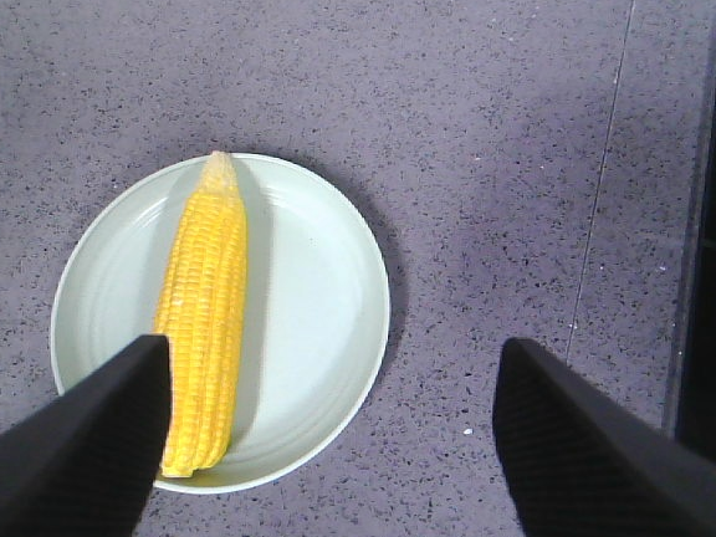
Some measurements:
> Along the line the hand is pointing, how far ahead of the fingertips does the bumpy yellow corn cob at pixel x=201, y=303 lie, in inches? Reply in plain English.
Measured along the approach axis, the fingertips are short of the bumpy yellow corn cob at pixel x=201, y=303 by 7.5 inches.
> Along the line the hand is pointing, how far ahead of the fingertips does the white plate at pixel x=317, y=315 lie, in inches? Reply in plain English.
Measured along the approach axis, the fingertips are short of the white plate at pixel x=317, y=315 by 8.6 inches.
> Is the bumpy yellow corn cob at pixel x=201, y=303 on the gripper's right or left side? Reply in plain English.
Aligning the TCP with the bumpy yellow corn cob at pixel x=201, y=303 requires a shift to the left.
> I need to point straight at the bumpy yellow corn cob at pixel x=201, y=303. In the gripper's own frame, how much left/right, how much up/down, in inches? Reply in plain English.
In the end effector's frame, pointing the fingers straight at the bumpy yellow corn cob at pixel x=201, y=303 calls for a shift of 2.7 inches to the left and 3.4 inches down.
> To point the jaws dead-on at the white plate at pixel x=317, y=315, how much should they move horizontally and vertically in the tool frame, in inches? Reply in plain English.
Aligning the claw with the white plate at pixel x=317, y=315 in the gripper's frame takes 0.3 inches to the left and 4.3 inches down.
